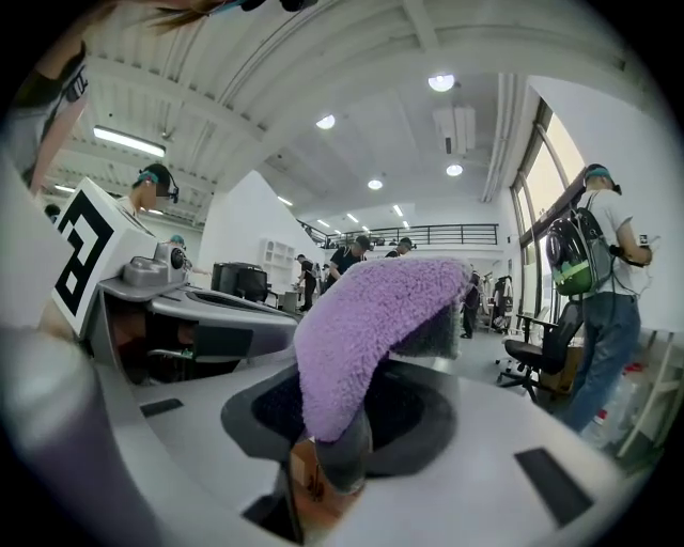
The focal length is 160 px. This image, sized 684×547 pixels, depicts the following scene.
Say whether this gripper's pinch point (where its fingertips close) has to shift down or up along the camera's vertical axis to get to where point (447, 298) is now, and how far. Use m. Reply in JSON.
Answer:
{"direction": "up", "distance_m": 0.043}

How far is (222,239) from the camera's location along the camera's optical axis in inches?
103.45

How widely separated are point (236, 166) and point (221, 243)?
1.462 m

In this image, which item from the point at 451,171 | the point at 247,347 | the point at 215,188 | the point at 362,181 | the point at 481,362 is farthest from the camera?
the point at 362,181

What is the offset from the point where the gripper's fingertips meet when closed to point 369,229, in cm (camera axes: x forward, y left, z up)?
(629.5, -110.7, 196.2)

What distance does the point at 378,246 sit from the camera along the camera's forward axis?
6003 millimetres

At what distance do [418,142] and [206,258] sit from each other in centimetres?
548.6

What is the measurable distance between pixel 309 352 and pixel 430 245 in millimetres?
5916

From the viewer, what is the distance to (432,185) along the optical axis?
465.4 cm

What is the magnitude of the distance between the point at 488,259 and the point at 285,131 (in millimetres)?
5717

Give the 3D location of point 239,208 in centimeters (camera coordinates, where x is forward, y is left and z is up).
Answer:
(293.8, 217.0, 142.0)

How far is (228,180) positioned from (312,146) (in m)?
3.181

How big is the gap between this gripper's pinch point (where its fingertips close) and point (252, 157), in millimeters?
2471

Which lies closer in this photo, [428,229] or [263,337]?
[263,337]

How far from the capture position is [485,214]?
401.1cm

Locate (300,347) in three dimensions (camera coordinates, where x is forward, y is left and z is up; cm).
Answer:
(8.2, 2.2, -3.9)

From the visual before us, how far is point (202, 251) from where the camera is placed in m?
2.193

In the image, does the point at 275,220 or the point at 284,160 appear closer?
the point at 275,220

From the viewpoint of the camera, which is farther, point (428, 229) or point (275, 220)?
point (428, 229)

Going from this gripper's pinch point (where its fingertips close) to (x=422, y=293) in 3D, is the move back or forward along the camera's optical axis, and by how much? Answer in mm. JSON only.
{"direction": "back", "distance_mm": 40}

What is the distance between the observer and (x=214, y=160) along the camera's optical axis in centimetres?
176.7

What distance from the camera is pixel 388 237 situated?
5.931 meters

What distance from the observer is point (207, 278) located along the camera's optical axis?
222.0 centimetres

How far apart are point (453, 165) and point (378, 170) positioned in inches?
91.53

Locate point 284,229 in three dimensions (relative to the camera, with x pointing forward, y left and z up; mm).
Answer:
(4218, 1589, 1288)

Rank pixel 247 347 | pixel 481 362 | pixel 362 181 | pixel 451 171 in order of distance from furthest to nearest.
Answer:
pixel 362 181 > pixel 451 171 > pixel 481 362 > pixel 247 347

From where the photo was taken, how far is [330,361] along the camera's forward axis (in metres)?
0.071
